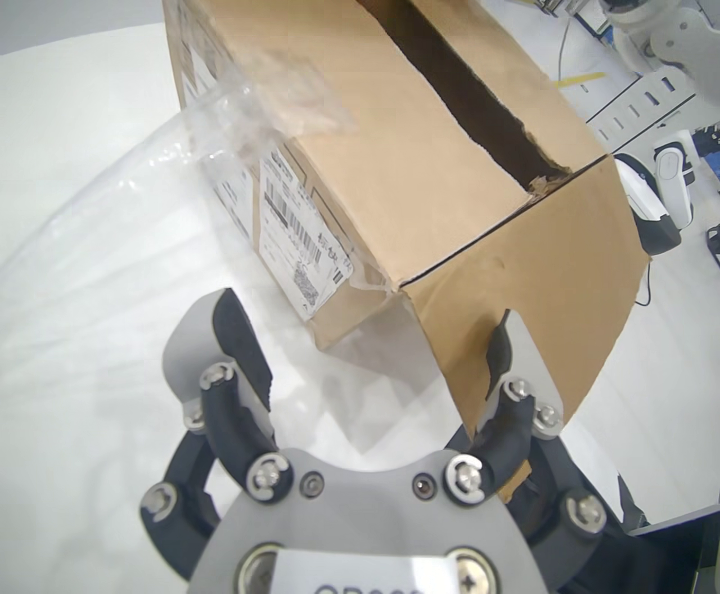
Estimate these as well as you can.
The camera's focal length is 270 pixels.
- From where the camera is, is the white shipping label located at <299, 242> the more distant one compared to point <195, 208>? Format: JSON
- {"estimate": false}
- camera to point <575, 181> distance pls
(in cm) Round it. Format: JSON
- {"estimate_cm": 18}
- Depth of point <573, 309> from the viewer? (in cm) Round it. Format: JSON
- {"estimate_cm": 16}
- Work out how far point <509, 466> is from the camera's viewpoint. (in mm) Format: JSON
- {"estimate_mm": 64}
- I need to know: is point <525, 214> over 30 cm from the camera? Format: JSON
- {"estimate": false}
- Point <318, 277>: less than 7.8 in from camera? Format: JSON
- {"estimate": true}
